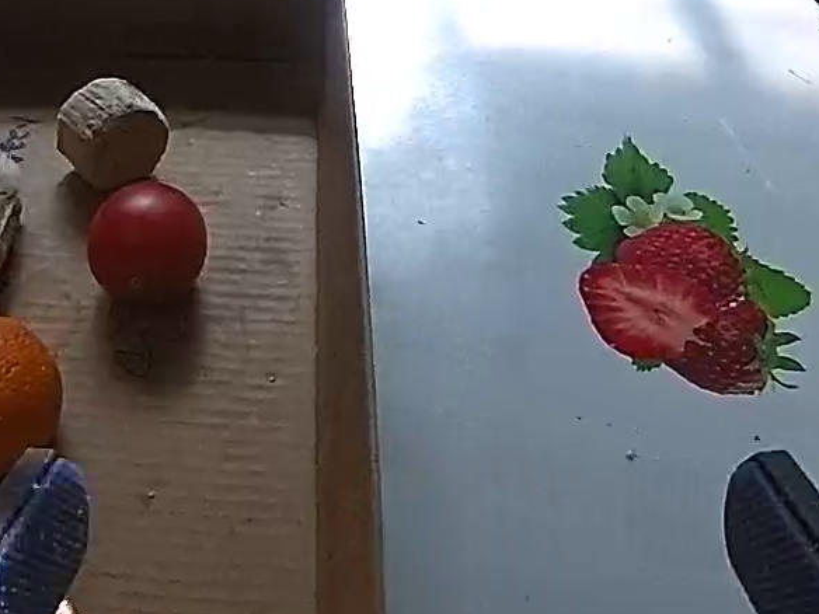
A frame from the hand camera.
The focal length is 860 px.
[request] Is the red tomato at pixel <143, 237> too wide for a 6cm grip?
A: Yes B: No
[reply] B
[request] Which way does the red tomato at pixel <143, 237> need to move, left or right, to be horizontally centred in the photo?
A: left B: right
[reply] B
